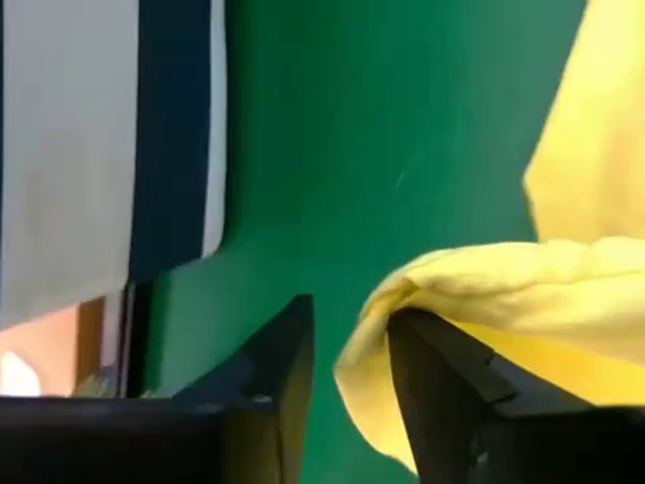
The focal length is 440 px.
Operator: The shirt at (410, 291) and the spot at (438, 89): which is further from the camera?
Robot: spot at (438, 89)
Operator: What distance separates the spot at (594, 65) from the camera, in cm? No need to be exact.
Robot: 18
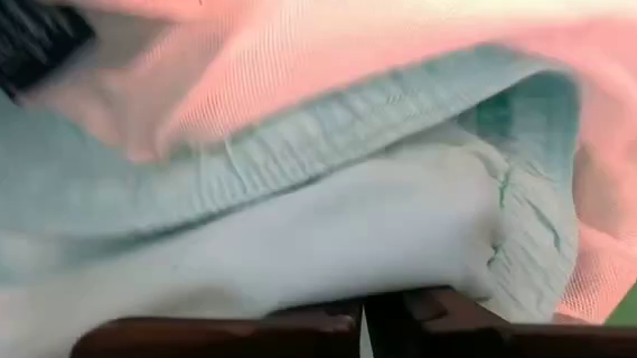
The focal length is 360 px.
Operator: The spot at (536, 340) and the spot at (425, 300): which is further from the camera?
Robot: spot at (425, 300)
Operator: What distance separates the spot at (403, 289) from the camera, in cm? No need to be exact.
Robot: 7
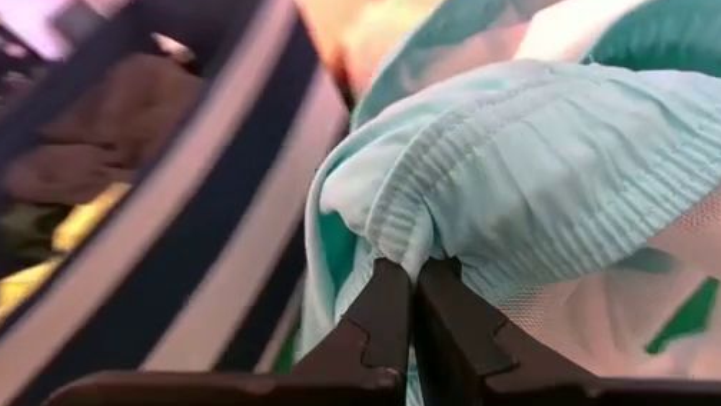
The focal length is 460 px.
Operator: The spot at (477, 376) and the spot at (605, 147): which is further from the camera?
Robot: spot at (605, 147)
Operator: What distance separates the spot at (20, 355) from the camera, in cm? No need to be exact.
Robot: 23
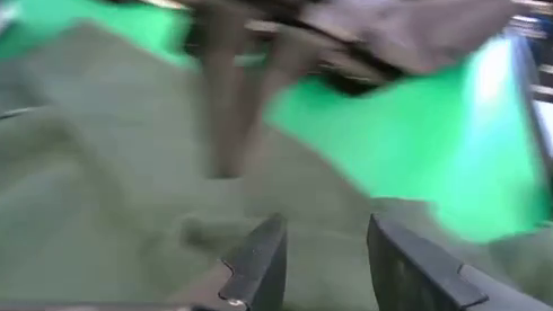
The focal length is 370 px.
Operator: The spot at (333, 303) and the cloth at (88, 184): which is further from the camera?
Robot: cloth at (88, 184)
Operator: What distance separates the spot at (490, 280) from the camera, in cm? No need to be exact.
Robot: 6
